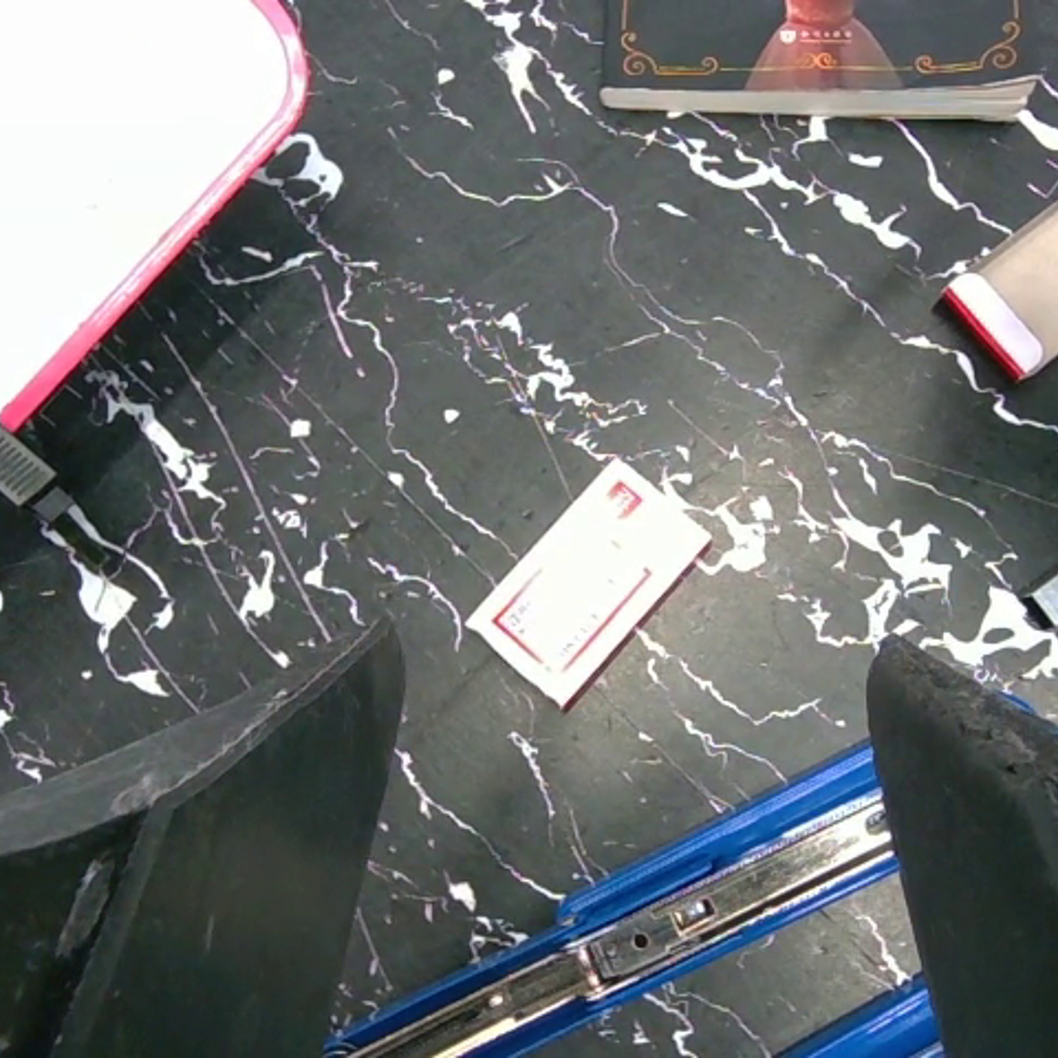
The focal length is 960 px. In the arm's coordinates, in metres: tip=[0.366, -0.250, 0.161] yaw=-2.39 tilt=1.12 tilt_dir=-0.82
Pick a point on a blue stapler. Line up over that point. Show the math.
Blue stapler: pixel (695, 882)
Spot straight below the gripper: (625, 708)
Gap right in the picture ≈ 0.019 m
Gap up in the picture ≈ -0.048 m
Picture right, in the arm's axes = (cos(yaw), sin(yaw)) = (cos(-2.39), sin(-2.39)) = (-0.731, -0.683)
Picture up, in the arm's axes = (-sin(yaw), cos(yaw)) = (0.683, -0.731)
Move = gap right × picture right + gap up × picture up = 0.019 × (-0.731, -0.683) + (-0.048) × (0.683, -0.731) = (-0.047, 0.022) m
Goal = tip + move = (0.366, -0.250) + (-0.047, 0.022) = (0.319, -0.228) m
Length of the move = √((-0.047)² + 0.022²) = 0.052 m
Lined up to begin with (within 0.02 m)? 0.052 ≥ 0.02, so no
